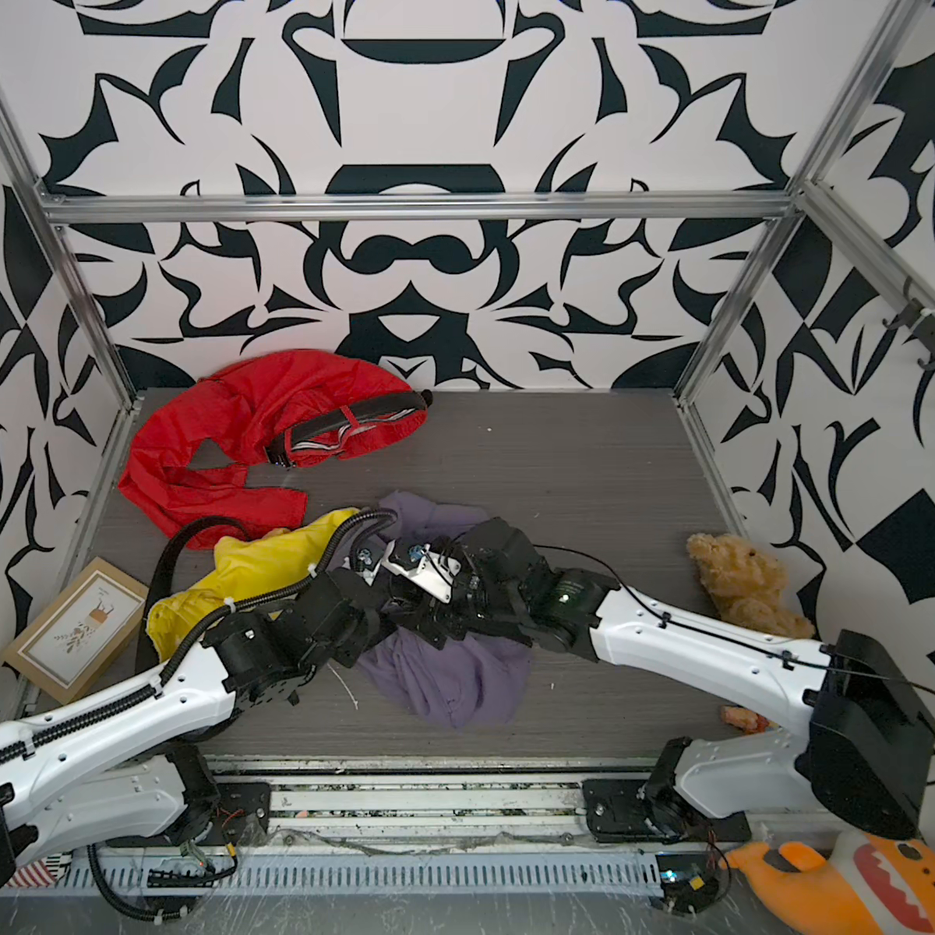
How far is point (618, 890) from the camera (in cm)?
70.5
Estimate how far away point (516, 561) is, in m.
0.602
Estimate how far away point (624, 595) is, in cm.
57.0
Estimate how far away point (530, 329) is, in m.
1.161
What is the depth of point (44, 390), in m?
0.995
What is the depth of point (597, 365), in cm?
122.9
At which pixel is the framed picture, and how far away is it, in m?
(75, 634), 0.895 m
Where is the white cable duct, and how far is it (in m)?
(342, 873), 0.717 m
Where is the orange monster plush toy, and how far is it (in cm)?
(863, 884), 64.9 cm
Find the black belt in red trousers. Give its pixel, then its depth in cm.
(279, 452), 103.7 cm
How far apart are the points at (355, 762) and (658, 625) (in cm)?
48.0
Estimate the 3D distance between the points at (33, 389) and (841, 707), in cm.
108.8
